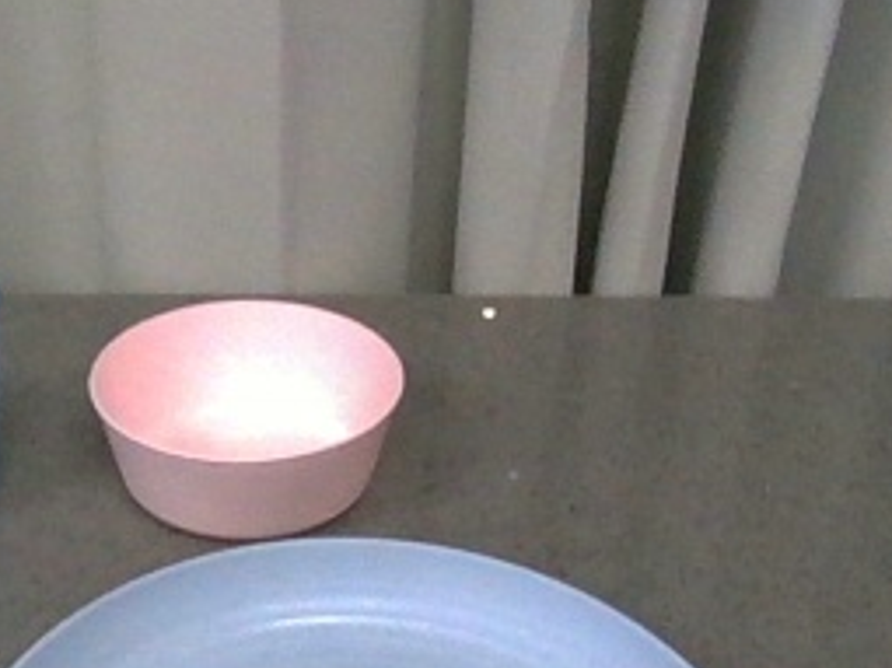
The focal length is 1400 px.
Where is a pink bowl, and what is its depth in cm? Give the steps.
Pixel: (243, 410)
Endpoints: (103, 419), (386, 419)
Size in the image = 386 - 103 = 283 px
True size ~ 10.7 cm
Depth = focal length * true size / size in the image = 1400 * 10.7 / 283 = 52.9 cm
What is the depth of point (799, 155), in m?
0.626
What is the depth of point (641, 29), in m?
0.608
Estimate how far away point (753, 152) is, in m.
0.633
